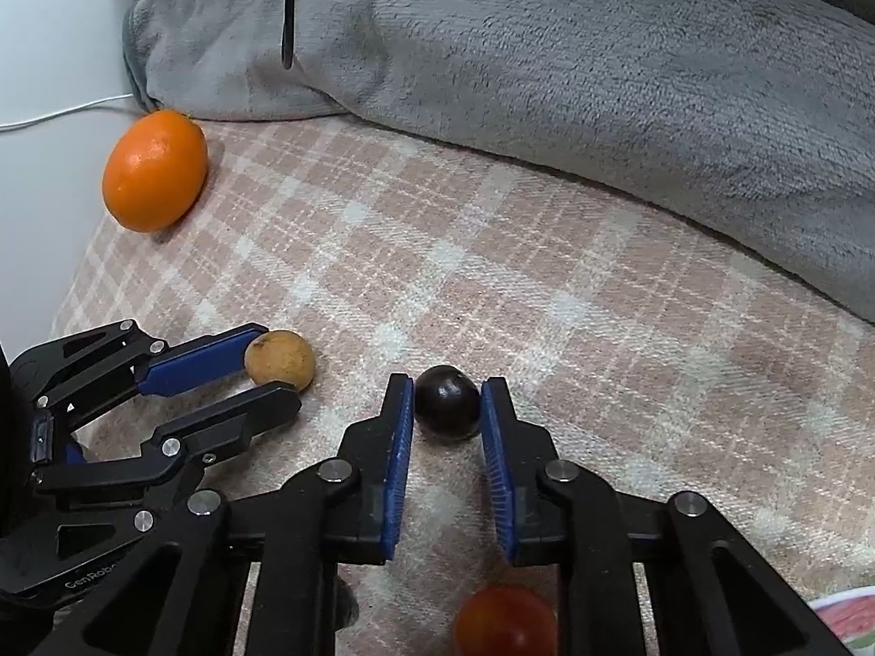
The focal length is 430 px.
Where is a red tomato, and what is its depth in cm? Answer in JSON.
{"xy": [506, 630], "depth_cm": 8.2}
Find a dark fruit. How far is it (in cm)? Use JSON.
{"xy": [448, 401], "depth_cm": 12.1}
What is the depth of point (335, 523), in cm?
6.8
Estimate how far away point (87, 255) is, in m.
0.27
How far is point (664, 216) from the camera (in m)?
0.14
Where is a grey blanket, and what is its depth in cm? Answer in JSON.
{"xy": [742, 103], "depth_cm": 8.8}
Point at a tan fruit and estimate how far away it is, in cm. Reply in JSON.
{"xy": [278, 355], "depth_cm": 14.1}
